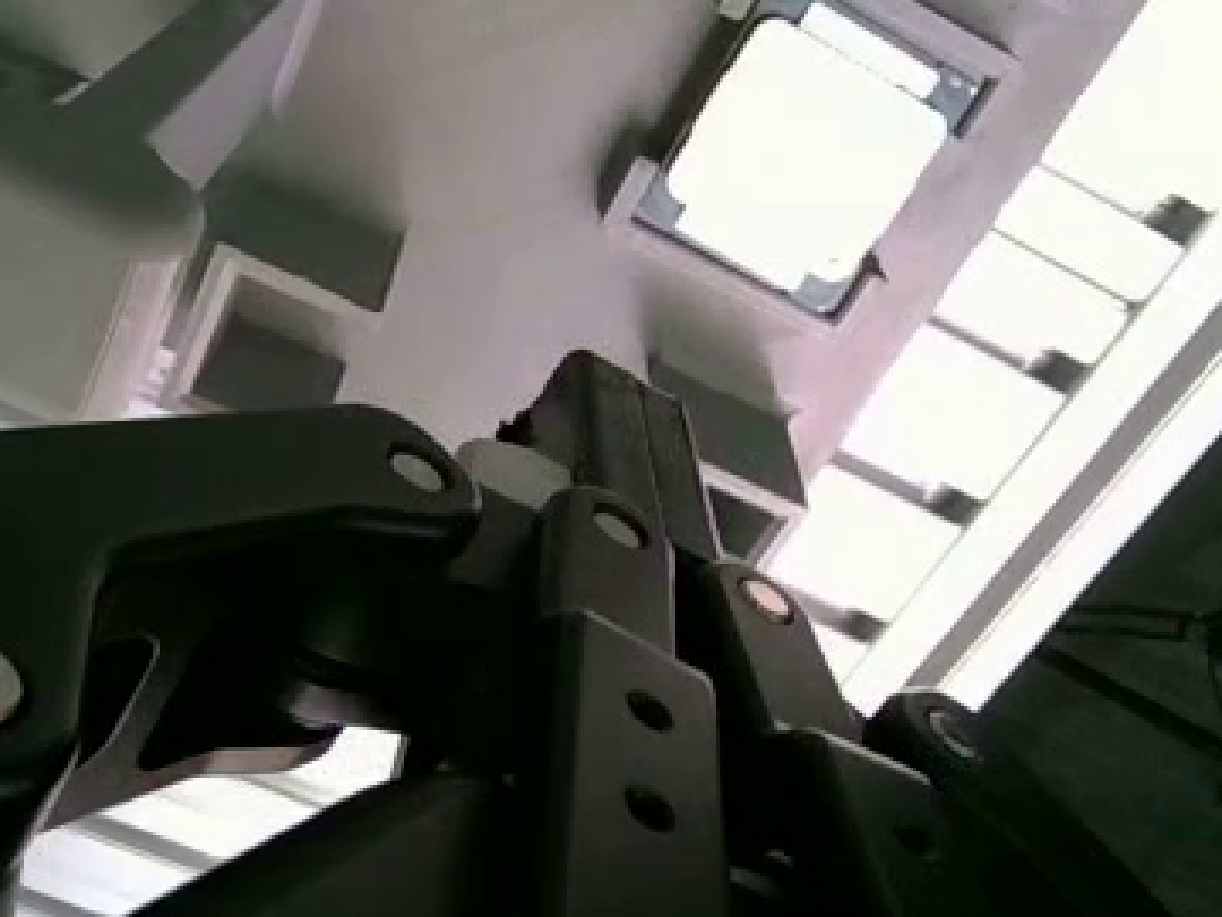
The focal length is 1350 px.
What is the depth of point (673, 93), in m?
0.266
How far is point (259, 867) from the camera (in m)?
0.078
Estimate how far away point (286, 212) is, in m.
0.271
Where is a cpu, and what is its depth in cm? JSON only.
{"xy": [806, 161], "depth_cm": 25.7}
